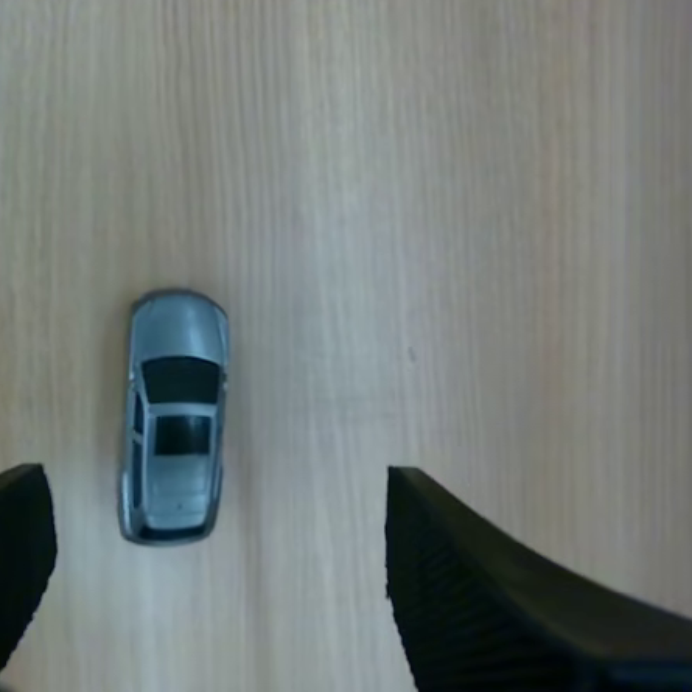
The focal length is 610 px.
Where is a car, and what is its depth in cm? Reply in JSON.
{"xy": [179, 330], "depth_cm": 15.4}
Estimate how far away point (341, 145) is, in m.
0.181
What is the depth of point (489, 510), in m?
0.203
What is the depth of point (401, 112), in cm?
18.6
